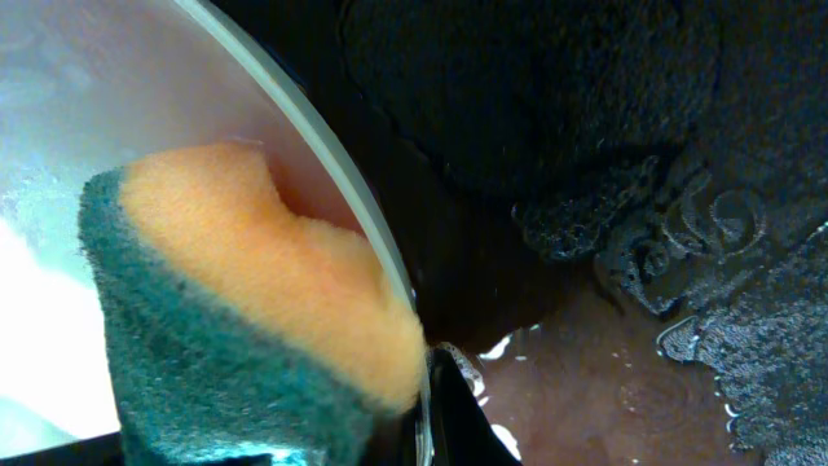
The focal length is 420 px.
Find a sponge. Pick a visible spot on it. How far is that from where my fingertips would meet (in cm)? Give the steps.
Where the fingertips would meet: pixel (409, 385), depth ~ 9.5 cm
Sponge: pixel (265, 343), depth ~ 6.0 cm
Forward = object depth - fingertip depth = 6.0 - 9.5 = -3.5 cm
Right of the fingertips ~ -2.1 cm
Down from the fingertips ~ -1.9 cm
Distance = sqrt(forward**2 + right**2 + down**2) = sqrt((-3.5)**2 + (-2.1)**2 + (-1.9)**2) = 4.5 cm
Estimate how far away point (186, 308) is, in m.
0.061
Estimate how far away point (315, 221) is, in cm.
7.6
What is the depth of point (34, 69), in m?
0.083
